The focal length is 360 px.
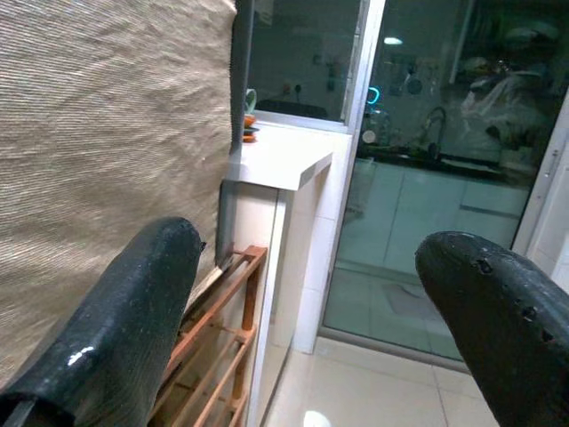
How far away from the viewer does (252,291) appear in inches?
27.80

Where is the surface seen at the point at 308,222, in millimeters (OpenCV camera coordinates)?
(72, 26, 1014)

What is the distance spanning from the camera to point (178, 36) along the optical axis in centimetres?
31.6

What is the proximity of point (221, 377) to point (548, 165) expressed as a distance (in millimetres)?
985

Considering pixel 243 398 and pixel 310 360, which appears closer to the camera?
pixel 243 398

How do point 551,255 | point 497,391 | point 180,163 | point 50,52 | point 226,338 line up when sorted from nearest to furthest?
point 497,391 → point 50,52 → point 180,163 → point 226,338 → point 551,255

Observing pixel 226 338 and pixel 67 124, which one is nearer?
pixel 67 124

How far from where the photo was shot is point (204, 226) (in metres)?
0.440

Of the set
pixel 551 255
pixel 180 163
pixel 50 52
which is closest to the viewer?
pixel 50 52

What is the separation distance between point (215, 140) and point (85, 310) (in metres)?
0.376

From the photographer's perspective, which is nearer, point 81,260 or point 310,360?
point 81,260

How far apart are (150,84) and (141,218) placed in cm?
11.0

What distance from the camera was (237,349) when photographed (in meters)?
0.725

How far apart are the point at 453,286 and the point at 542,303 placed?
23 millimetres

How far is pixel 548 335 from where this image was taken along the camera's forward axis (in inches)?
2.43

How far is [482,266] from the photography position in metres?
0.077

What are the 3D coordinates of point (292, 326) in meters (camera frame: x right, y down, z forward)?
(0.030, 0.341, 1.096)

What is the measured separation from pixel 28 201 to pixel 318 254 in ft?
3.093

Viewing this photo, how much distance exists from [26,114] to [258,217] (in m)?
0.515

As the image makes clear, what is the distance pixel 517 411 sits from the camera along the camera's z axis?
7.0 centimetres

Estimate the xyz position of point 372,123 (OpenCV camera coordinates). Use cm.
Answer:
(28.8, -29.4, 117.4)

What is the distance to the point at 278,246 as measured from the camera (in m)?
0.715

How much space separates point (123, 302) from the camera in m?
0.061
